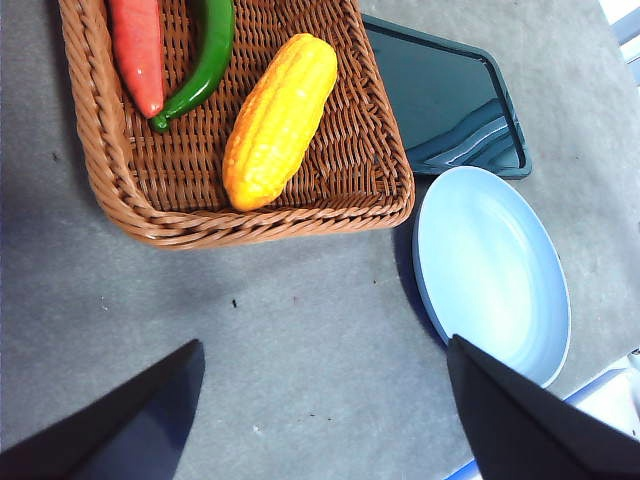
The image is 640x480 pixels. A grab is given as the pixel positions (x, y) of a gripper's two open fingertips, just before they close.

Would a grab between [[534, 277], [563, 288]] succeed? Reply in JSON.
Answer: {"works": true}

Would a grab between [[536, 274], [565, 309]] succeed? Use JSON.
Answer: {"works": true}

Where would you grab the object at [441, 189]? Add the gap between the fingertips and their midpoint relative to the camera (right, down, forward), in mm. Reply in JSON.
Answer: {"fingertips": [[382, 213], [433, 235]], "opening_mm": 57, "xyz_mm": [68, -13, 380]}

